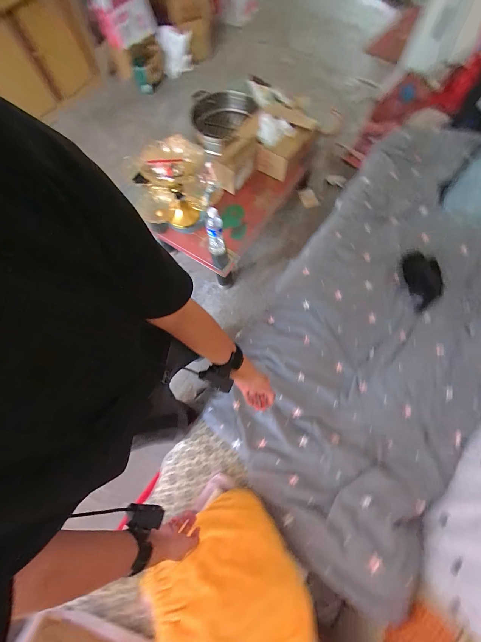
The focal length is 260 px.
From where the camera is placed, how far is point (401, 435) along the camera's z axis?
2.559 feet

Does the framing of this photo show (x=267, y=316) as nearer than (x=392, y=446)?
No

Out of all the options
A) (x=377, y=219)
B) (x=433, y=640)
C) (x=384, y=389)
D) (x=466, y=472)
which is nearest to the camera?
(x=433, y=640)

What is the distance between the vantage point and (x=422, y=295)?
96.6 cm

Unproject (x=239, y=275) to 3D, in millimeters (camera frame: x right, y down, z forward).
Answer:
(-8, -287, 1620)

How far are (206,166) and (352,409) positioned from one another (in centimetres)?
127.2

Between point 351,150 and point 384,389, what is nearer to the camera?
point 384,389

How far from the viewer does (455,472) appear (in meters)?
0.692

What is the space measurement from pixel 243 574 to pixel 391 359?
76.4 centimetres

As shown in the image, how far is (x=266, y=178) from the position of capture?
1.297 metres

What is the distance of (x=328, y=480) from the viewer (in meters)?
0.774

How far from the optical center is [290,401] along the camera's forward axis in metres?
0.890

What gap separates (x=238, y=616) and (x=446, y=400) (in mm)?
806

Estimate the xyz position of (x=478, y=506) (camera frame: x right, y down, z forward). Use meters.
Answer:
(0.557, 0.434, 0.603)

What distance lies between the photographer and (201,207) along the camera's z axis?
1060mm

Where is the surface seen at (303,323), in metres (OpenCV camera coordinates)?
(0.237, 0.008, 0.968)

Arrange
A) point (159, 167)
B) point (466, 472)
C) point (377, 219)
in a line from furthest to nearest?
point (377, 219), point (159, 167), point (466, 472)

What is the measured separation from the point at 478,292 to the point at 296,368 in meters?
0.701

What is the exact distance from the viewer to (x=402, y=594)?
60.2 cm

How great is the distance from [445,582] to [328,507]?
10.70 inches

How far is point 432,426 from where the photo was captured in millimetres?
766

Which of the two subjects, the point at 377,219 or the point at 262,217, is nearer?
the point at 377,219

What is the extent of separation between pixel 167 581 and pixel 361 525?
0.529 meters
